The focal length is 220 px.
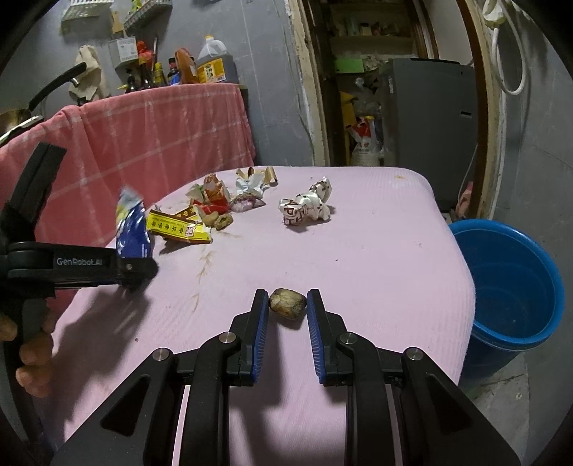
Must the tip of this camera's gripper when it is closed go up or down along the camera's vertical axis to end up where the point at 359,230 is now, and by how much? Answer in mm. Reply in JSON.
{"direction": "up", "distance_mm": 44}

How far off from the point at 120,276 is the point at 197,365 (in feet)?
0.378

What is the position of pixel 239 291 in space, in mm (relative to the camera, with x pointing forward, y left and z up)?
(142, 30, -35)

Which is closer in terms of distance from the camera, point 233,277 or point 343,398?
point 343,398

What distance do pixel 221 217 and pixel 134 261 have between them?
0.098 metres

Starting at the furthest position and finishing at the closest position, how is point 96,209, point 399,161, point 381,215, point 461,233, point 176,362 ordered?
point 399,161, point 461,233, point 96,209, point 381,215, point 176,362

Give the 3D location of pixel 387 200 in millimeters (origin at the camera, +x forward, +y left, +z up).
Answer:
(221, -113, 43)

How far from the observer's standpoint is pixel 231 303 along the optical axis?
0.443 ft

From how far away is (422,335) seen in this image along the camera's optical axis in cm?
9.5

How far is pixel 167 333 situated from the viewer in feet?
0.389

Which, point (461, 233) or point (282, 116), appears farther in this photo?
point (282, 116)

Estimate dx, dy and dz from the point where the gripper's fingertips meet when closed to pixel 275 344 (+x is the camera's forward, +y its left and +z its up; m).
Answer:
(-0.021, 0.006, -0.020)

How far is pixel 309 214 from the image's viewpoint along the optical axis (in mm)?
196

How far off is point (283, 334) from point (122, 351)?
0.113 meters

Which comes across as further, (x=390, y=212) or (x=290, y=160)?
(x=290, y=160)

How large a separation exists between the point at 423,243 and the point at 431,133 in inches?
41.50

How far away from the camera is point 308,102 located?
2.154ft

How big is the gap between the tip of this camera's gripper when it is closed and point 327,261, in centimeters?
4.4

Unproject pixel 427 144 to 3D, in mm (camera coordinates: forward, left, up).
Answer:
(863, -719, 472)

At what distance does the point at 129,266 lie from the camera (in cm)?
14.0

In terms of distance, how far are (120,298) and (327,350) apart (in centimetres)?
17.8

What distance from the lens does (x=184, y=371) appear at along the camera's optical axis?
63mm

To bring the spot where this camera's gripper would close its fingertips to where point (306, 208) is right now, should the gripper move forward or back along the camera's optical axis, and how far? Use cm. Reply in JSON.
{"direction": "forward", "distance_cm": 5.9}

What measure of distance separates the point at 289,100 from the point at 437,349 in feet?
2.614

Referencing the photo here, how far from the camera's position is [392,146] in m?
1.093

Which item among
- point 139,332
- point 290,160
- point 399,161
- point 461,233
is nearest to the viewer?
point 139,332

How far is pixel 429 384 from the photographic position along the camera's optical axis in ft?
0.165
